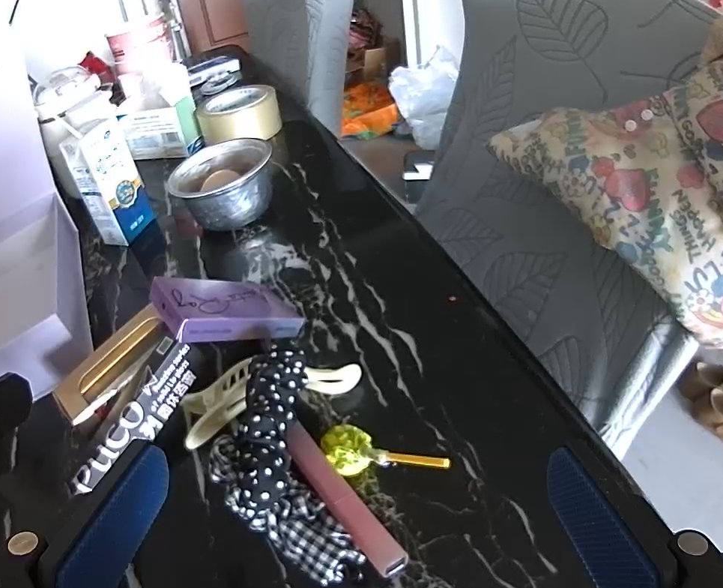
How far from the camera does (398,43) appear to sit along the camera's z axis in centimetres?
204.5

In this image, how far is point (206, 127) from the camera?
519 mm

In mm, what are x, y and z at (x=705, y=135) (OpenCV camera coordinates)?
(232, -109, 235)

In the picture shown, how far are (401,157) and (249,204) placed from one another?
5.250 ft

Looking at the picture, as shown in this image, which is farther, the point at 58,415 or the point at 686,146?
the point at 58,415

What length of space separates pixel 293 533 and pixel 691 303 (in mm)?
297

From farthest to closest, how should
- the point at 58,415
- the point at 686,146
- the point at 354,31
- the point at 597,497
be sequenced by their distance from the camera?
the point at 354,31 > the point at 58,415 > the point at 686,146 > the point at 597,497

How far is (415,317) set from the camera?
31.2 cm

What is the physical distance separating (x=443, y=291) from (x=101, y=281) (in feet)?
1.00

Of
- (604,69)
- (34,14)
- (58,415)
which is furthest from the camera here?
(34,14)

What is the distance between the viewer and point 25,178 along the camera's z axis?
0.40 metres

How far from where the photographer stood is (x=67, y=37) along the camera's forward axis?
0.80 metres

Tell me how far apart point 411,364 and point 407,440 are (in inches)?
2.07

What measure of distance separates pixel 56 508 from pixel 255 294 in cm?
20.1

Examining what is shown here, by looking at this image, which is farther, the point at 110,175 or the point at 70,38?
the point at 70,38

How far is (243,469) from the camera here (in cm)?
20.2

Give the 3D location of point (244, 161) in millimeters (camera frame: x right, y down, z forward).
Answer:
(-111, -127, 419)

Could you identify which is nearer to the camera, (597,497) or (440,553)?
(597,497)

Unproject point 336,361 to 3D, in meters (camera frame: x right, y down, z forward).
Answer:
(-0.016, 0.043, 0.293)

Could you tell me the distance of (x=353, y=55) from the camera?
224.6 cm

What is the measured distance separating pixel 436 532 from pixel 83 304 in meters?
0.34

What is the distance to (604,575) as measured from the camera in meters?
0.07

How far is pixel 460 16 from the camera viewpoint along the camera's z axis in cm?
184.9
